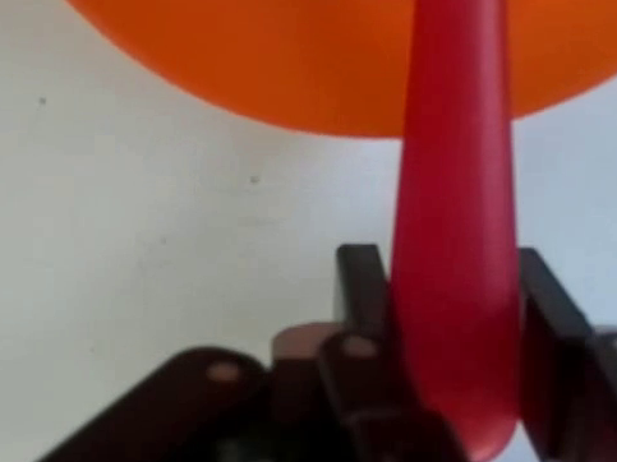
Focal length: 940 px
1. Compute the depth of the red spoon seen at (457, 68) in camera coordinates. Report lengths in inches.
5.7 in
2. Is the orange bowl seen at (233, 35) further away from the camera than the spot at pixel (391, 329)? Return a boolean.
True
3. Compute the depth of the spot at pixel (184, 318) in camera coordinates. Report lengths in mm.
231 mm
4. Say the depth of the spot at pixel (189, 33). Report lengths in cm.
16.9 cm
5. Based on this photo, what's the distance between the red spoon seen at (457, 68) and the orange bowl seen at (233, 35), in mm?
48 mm
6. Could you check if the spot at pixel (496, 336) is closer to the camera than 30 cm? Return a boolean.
True
